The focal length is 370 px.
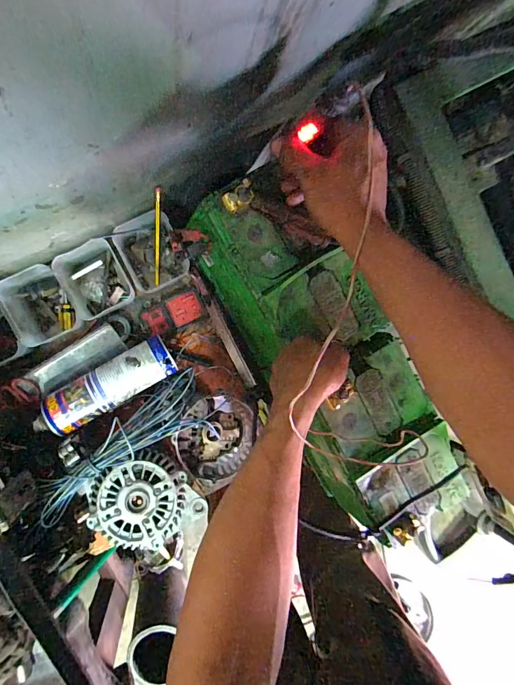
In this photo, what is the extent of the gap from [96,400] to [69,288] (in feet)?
0.565

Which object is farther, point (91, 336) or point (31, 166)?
point (91, 336)

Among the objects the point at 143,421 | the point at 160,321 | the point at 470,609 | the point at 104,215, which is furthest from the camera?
the point at 470,609

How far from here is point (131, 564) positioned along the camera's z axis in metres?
1.055

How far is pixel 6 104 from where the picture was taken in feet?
0.670

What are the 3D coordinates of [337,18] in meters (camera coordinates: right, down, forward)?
(0.067, -0.286, 0.338)

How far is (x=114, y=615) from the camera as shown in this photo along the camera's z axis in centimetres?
84.9

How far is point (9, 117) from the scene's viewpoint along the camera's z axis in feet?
0.707

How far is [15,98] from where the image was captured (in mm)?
205

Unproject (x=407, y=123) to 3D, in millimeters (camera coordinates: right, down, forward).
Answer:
(143, -217, 390)

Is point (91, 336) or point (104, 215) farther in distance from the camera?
point (91, 336)

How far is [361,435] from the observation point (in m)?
0.583

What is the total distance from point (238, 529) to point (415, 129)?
40.9 centimetres

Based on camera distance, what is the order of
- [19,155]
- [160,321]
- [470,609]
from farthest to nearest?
1. [470,609]
2. [160,321]
3. [19,155]

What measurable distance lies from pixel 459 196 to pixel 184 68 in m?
0.290

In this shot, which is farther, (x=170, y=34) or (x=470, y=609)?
(x=470, y=609)

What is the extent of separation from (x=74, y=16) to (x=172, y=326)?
455 mm

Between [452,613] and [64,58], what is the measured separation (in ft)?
5.519

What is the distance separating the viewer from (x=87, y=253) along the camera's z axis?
20.20 inches

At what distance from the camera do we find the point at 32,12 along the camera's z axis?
0.535 ft

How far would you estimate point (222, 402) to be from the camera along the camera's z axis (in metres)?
0.604

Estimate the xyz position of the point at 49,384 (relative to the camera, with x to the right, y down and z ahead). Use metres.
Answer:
(-0.320, 0.065, 0.526)

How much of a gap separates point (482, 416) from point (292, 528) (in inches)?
6.95
